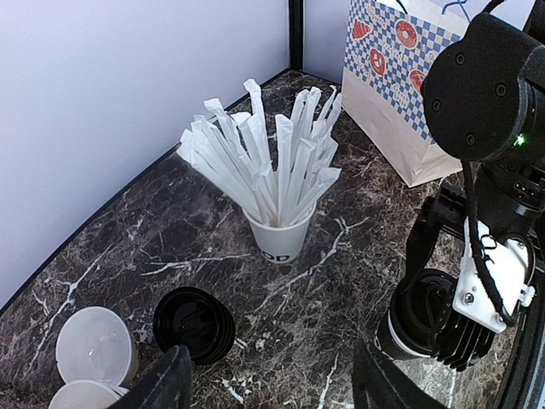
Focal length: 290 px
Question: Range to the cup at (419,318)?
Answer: 224 mm.

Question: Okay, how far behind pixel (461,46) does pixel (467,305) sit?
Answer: 23 mm.

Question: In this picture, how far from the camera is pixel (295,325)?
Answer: 354 mm.

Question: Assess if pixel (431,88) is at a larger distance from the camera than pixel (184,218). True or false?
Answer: False.

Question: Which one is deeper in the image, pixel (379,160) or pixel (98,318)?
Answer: Pixel (379,160).

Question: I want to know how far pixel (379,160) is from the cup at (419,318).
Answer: 365 mm.

